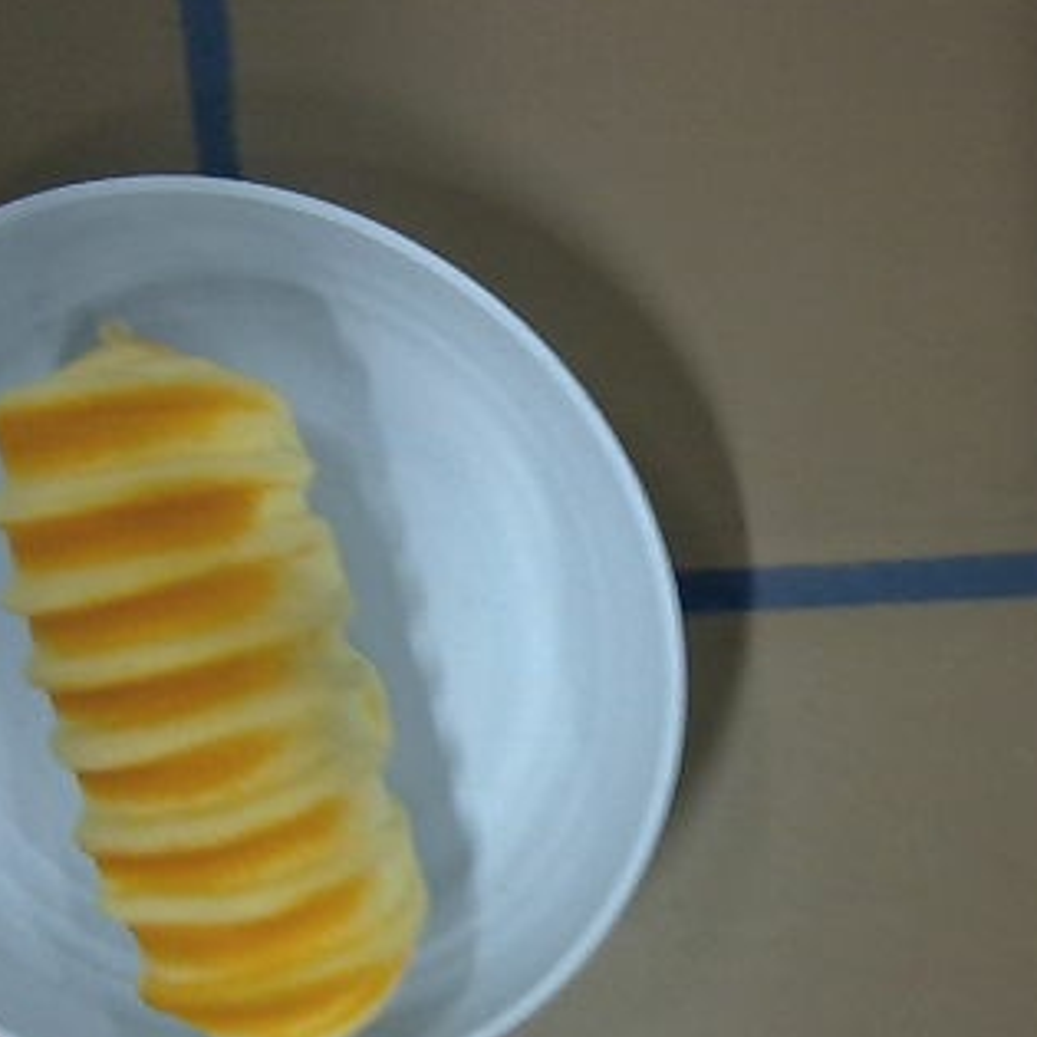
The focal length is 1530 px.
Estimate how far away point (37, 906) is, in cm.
35.3
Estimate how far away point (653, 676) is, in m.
0.314
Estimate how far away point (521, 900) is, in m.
0.340
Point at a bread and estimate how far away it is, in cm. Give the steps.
Location: (222, 735)
Opposite edges: (55, 741), (350, 648)
Size in the image = √((350 - 55)² + (741 - 648)²) = 309 px
Actual size ≈ 6.0 cm
Distance = focal length · actual size / size in the image = 1530 · 6.0 / 309 = 29.7 cm
